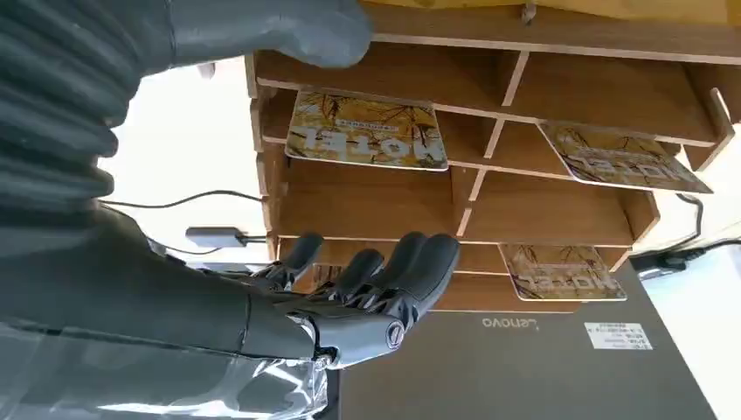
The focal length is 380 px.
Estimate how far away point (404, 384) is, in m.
0.346
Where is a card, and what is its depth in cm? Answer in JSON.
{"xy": [348, 130], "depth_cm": 12.8}
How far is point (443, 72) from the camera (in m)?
0.151
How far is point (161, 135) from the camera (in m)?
0.302
